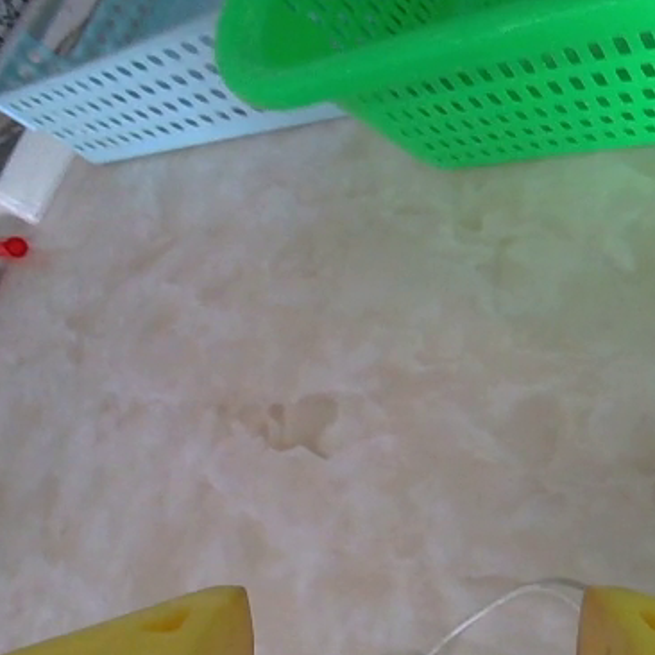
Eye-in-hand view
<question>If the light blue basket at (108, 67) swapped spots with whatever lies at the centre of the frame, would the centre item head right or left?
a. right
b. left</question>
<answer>b</answer>
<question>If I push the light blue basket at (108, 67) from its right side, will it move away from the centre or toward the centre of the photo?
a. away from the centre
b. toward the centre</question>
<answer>a</answer>
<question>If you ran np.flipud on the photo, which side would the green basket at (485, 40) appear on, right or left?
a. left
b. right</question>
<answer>b</answer>
